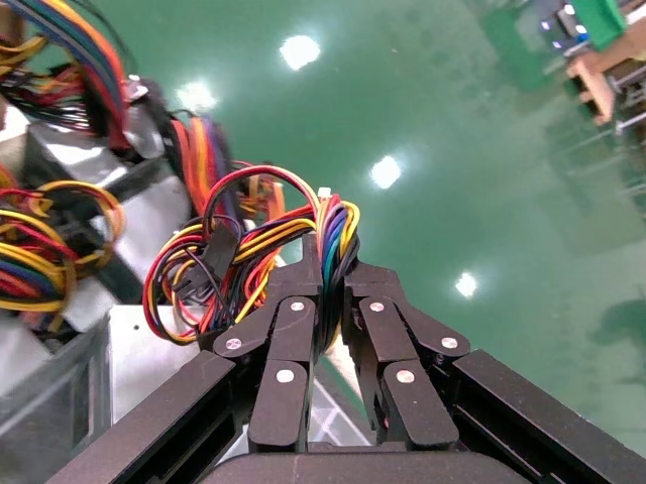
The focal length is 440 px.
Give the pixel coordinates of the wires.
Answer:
(241,236)

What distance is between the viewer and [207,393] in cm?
8.5

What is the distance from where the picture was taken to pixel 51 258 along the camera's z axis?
20.2cm

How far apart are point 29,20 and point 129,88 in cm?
8.2

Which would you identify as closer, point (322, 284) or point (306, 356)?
point (306, 356)

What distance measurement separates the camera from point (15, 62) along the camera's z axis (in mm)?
274

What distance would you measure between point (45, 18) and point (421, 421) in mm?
299

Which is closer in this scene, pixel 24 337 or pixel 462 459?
pixel 462 459

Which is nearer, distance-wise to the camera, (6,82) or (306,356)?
(306,356)

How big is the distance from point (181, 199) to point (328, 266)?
0.772ft

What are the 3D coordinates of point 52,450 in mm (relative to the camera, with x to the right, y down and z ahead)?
(-218, 168, 338)

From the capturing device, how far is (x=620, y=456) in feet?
0.24

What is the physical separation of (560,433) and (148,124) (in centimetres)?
33.3

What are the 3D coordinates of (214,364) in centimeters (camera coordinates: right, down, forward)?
(-2.3, 2.6, 9.2)

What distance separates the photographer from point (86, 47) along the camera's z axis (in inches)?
10.31

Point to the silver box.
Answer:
(140, 352)

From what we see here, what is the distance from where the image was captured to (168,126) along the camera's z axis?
12.81 inches

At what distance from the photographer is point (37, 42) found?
28.1cm

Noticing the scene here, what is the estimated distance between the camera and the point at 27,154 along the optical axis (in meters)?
0.30
